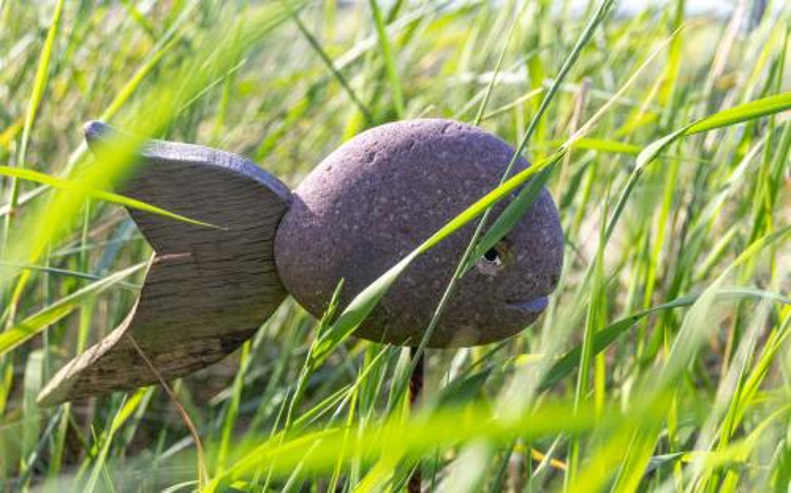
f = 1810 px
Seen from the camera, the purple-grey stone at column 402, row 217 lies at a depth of 34 inches.
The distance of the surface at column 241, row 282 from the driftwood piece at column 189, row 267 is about 1 inch.
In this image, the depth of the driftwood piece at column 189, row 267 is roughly 35 inches.
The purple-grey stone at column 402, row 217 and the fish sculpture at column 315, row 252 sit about 2 inches from each other.
